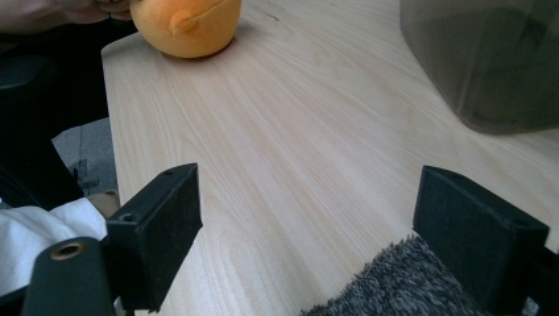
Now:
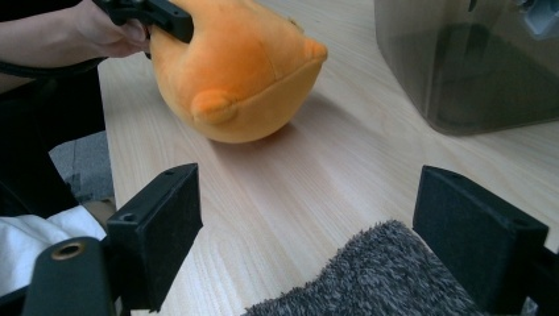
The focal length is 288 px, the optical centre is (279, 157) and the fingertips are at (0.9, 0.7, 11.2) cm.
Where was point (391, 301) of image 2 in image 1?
out of view
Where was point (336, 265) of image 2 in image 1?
[364, 282]
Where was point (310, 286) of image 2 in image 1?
[333, 304]
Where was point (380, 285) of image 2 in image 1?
[418, 311]
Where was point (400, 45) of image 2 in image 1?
[429, 30]
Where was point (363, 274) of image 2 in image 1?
[397, 297]
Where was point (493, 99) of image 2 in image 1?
[543, 94]
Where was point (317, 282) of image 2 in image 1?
[341, 300]
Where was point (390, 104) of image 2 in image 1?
[417, 97]
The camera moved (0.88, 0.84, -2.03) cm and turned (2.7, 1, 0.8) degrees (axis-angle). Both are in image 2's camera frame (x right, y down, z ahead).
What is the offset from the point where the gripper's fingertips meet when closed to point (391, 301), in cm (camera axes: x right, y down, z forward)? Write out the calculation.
Same point in image 1: out of view, so can't triangulate
Depth ≈ 13.7 cm
Right of the camera = (x − centre x) × depth ÷ focal length = (391 − 279) × 13.7 ÷ 288 = 5.3 cm
Down from the camera = (y − centre y) × depth ÷ focal length = (301 − 157) × 13.7 ÷ 288 = 6.8 cm
Offset = (right, down, depth) − fingertips = (5.3, 6.8, 13.7) − (0.9, 0.7, 11.2) = (4.4, 6.1, 2.5) cm
Would the fingertips close on that exact spot? no
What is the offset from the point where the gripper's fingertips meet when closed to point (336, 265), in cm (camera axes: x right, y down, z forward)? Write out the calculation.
Same point in image 1: (364, 282)
Lens distortion: small
Corrected for the turn = (364, 282) rotated by (-2.7, -1, -0.8) degrees = (362, 297)
Shift in y = 297 − 265 = 32 px
Pixels from centre = 297 − 157 = 140 px
Depth = (focal length × move down − pixels from centre × move ahead) ÷ shift = (288 × 0.84 − 140 × (-2.03)) ÷ 32 = (241.92 − (-284.2)) ÷ 32 = 526.12 ÷ 32 = 16.4 cm
Right of the camera = (x − centre x) × depth ÷ focal length = (336 − 279) × 16.4 ÷ 288 = 3.2 cm
Down from the camera = (y − centre y) × depth ÷ focal length = (265 − 157) × 16.4 ÷ 288 = 6.1 cm
Offset = (right, down, depth) − fingertips = (3.2, 6.1, 16.4) − (0.9, 0.7, 11.2) = (2.3, 5.4, 5.2) cm
Would the fingertips close on that exact spot? no
